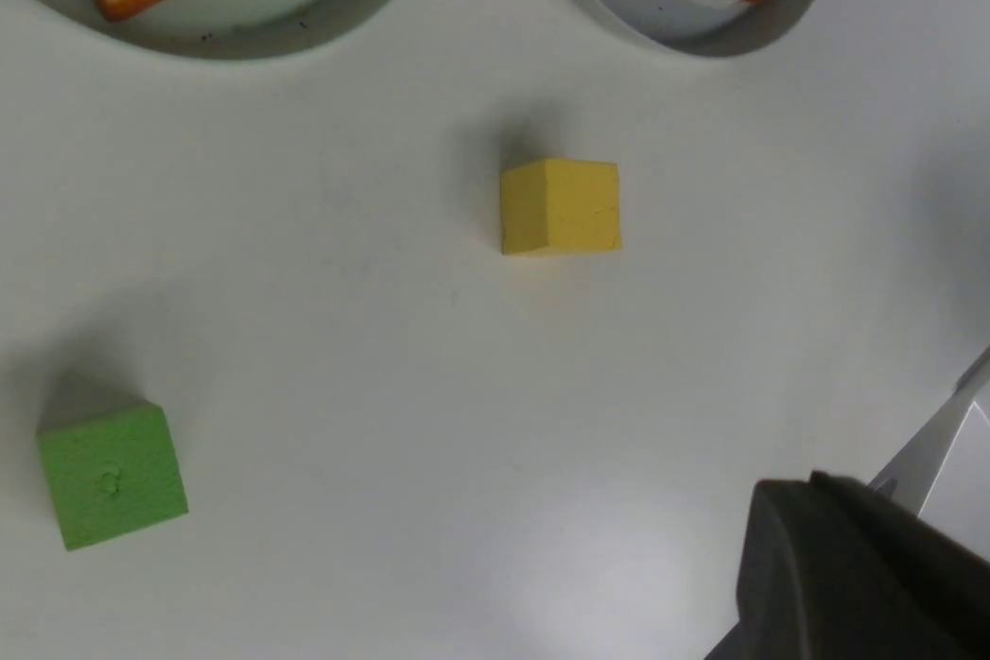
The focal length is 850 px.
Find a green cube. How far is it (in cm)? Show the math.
Location: (110, 460)
Edge pixels: (97, 416), (128, 532)
Size in the image = sqrt((128 - 97)^2 + (532 - 416)^2) = 120 px
True size: about 3.5 cm
Distance from the camera = focal length * true size / size in the image = 850 * 3.5 / 120 = 24.8 cm
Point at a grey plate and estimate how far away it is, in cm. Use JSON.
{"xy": [647, 13], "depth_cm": 39.5}
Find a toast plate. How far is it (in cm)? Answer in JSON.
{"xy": [235, 18], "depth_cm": 30.7}
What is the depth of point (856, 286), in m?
0.46
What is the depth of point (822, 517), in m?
0.10
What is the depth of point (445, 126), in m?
0.34
